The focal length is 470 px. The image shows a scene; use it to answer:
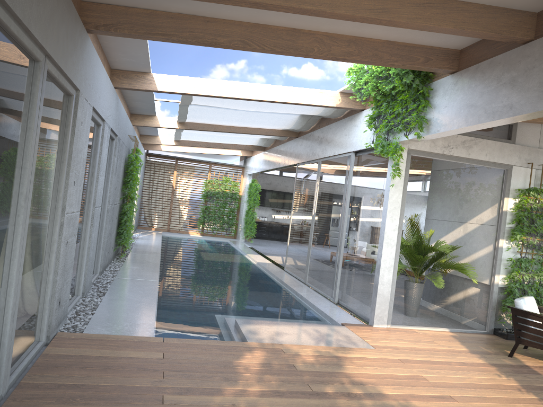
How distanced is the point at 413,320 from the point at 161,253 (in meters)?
7.84

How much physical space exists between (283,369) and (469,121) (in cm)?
332

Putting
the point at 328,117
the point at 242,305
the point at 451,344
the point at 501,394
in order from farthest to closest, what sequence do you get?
the point at 328,117 > the point at 242,305 > the point at 451,344 > the point at 501,394

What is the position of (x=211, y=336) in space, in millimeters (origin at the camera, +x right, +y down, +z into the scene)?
(-729, 1616, 5699)

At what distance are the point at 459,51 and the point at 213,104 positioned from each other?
15.1 feet

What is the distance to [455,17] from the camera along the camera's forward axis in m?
4.22

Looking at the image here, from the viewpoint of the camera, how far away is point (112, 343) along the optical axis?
4.77 metres

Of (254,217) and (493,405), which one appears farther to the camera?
(254,217)

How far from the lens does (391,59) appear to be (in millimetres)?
5368

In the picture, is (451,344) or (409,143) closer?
(451,344)

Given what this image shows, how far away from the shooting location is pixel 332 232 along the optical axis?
29.4ft

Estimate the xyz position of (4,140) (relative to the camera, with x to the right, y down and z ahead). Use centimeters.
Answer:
(-164, -39, 289)

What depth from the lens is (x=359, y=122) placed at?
8269mm

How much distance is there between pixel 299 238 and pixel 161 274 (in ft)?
10.8

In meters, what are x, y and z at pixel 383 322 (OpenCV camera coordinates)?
(1.64, 1.74, 6.88)

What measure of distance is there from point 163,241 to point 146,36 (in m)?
11.7

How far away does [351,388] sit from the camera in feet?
14.2

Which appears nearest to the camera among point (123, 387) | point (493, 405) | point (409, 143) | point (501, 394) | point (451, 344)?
point (123, 387)

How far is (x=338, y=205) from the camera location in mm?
8817

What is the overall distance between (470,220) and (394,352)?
2.69 meters

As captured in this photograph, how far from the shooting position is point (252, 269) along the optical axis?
1187 cm

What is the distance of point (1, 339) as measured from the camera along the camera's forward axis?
331 cm

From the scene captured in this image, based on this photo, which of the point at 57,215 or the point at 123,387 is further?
the point at 57,215
